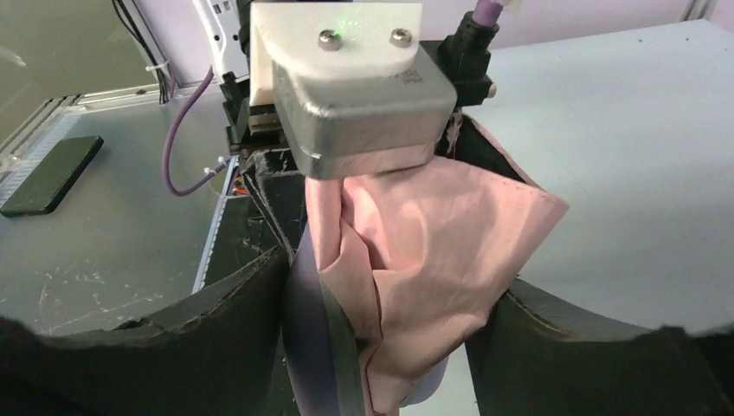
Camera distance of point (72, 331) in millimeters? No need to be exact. about 378 millimetres
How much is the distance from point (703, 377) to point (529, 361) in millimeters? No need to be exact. about 38 millimetres
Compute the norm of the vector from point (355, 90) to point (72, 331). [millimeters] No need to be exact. about 451 millimetres
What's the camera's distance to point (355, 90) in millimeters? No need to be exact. about 80 millimetres
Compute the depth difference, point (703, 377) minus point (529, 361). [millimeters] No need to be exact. about -36 millimetres
